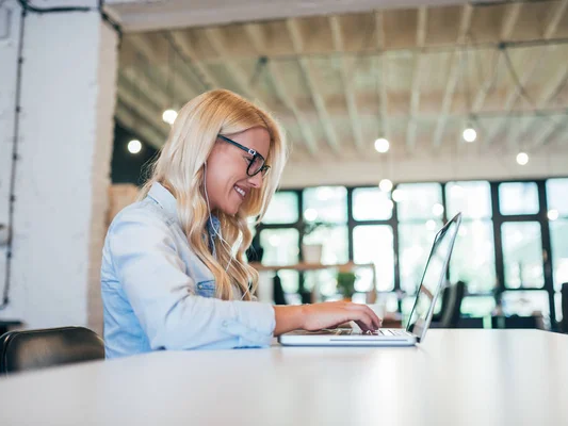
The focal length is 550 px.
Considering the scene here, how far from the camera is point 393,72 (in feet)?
23.6

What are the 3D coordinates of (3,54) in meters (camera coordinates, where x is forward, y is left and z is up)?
(3.49, 1.77, 1.00)

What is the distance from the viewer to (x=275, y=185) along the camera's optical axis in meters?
1.75

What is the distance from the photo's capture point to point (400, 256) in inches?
423

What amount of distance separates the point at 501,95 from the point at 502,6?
274 centimetres

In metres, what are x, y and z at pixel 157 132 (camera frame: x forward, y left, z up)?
(9.25, 2.13, 1.35)

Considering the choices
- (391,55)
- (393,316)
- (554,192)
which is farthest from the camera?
(554,192)

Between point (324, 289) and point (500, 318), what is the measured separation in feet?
12.5

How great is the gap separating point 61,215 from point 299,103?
5255mm

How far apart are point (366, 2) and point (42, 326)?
2832mm

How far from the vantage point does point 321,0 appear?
3562 millimetres

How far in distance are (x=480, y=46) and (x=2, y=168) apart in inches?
187

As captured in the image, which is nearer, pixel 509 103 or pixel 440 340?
pixel 440 340

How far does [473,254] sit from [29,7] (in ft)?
29.5

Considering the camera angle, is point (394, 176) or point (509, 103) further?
point (394, 176)

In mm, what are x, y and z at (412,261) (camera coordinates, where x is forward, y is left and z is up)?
(10689, -2511, -944)

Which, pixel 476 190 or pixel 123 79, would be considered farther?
pixel 476 190

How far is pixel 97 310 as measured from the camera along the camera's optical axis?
11.0 ft

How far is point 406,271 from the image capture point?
10.7 metres

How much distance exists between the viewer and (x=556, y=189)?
10.4 meters

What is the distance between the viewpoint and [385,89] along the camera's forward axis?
23.7 feet

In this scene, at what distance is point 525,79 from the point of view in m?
6.93

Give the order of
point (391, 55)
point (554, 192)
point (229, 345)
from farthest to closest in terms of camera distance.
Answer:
point (554, 192) → point (391, 55) → point (229, 345)
